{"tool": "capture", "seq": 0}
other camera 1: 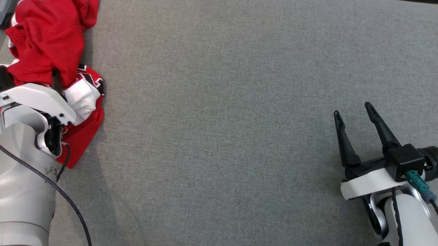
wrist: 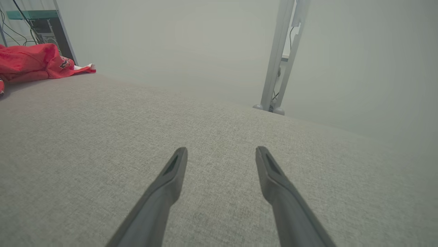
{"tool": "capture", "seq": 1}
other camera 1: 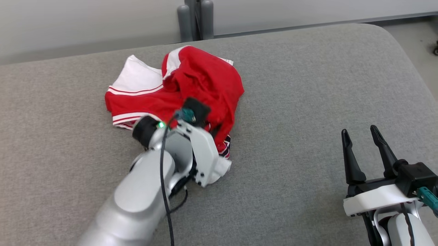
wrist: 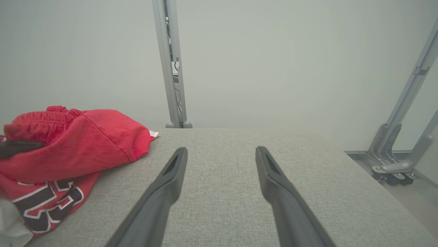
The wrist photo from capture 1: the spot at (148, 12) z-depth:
55.5cm
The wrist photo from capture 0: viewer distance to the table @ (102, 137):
19.1cm
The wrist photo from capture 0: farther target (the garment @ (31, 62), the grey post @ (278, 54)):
the grey post
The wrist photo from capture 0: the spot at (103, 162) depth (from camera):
15.8cm
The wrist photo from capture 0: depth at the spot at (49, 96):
28.4cm
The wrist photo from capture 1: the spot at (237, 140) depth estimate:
37.4cm
